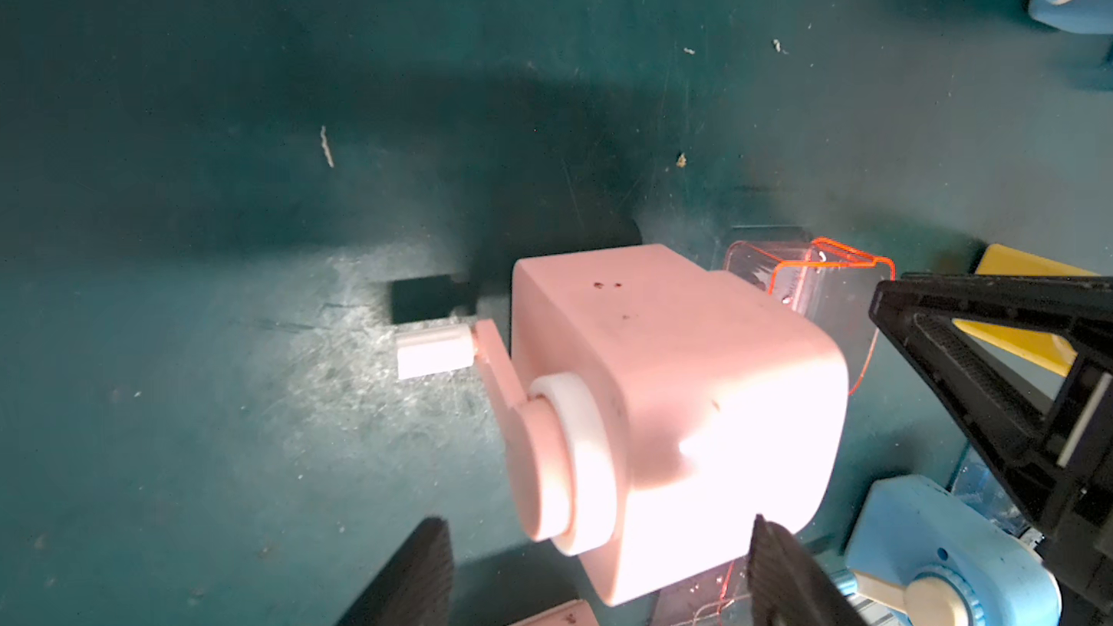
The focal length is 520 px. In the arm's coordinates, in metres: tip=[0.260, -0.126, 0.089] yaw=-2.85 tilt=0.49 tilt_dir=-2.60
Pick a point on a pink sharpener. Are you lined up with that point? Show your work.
Pink sharpener: pixel (670, 419)
Going straight down, the gripper lands at: (587, 529)
Gap right in the image ≈ 0.016 m
Gap up in the image ≈ 0.021 m
Image right, in the arm's axes = (cos(yaw), sin(yaw)) = (cos(-2.85), sin(-2.85)) = (-0.958, -0.287)
Image up, in the arm's axes = (-sin(yaw), cos(yaw)) = (0.287, -0.958)
Move = gap right × image right + gap up × image up = 0.016 × (-0.958, -0.287) + 0.021 × (0.287, -0.958) = (-0.009, -0.025) m
Target = tip + move = (0.260, -0.126) + (-0.009, -0.025) = (0.251, -0.151) m
Length of the move = √((-0.009)² + (-0.025)²) = 0.027 m
Lined up (within 0.02 m)? 0.027 ≥ 0.02, so no
